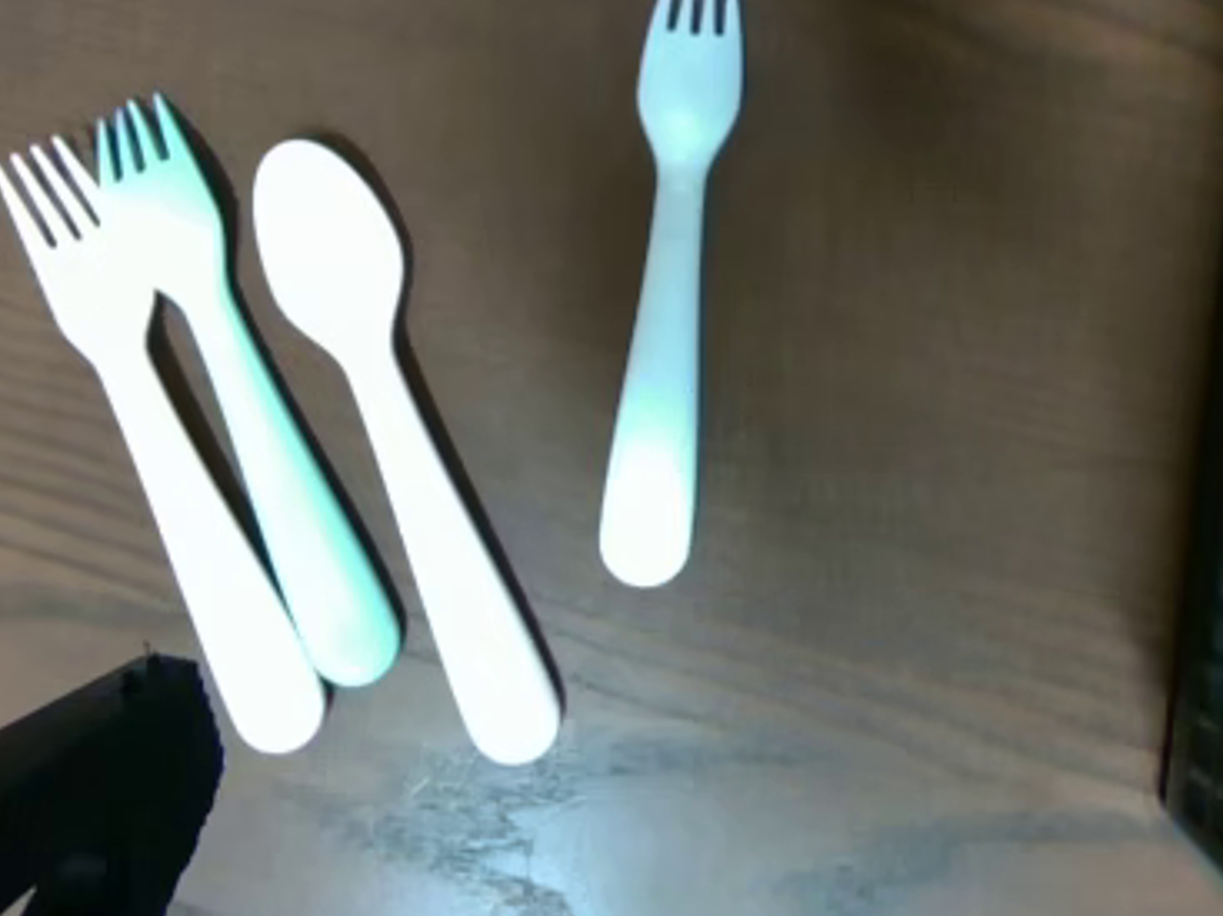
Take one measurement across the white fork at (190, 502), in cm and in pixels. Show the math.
Real size: about 16.6 cm
Edge pixels: (35, 149), (298, 746)
Apparent size = sqrt((298 - 35)^2 + (746 - 149)^2) = 652 px
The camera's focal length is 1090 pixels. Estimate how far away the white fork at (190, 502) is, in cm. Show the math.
Depth = focal length * real size / apparent size = 1090 * 16.6 / 652 = 27.8 cm
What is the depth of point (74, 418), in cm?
27.0
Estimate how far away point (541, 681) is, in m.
0.26
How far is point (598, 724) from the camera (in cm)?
26.2
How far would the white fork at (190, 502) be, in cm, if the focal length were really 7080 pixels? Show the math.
Depth = focal length * real size / apparent size = 7080 * 16.6 / 652 = 180.3 cm
